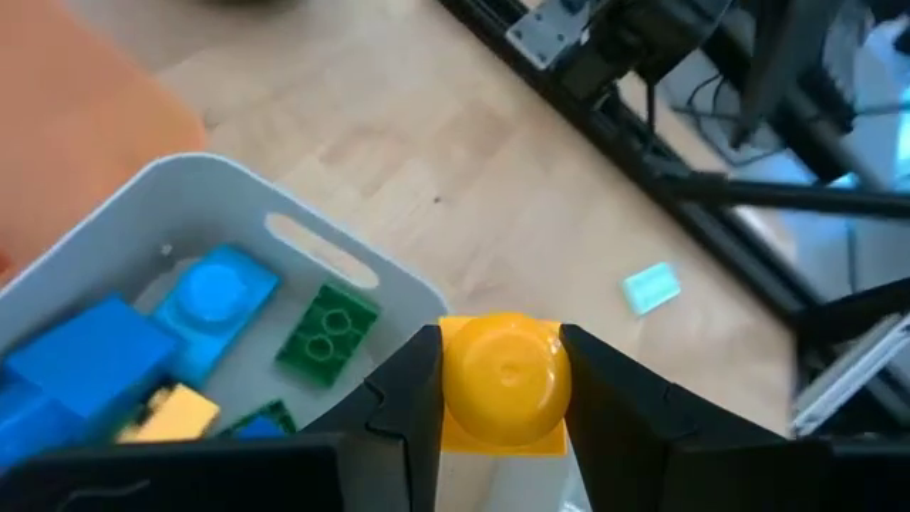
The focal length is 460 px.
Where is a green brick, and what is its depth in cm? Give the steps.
Position in the image: (327, 334)
Endpoints: (302, 374), (353, 295)
Apparent span = sqrt((353 - 302)**2 + (374 - 295)**2) = 94 px
Real span ~ 4.7 cm
Distance = focal length * real span / apparent span = 460 * 4.7 / 94 = 23.0 cm
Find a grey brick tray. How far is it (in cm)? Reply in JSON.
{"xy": [213, 181], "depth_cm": 18.9}
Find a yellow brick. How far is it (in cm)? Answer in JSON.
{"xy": [496, 383], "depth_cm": 8.8}
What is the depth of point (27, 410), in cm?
14.0
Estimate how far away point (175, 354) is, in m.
0.18
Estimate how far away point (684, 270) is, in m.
0.45
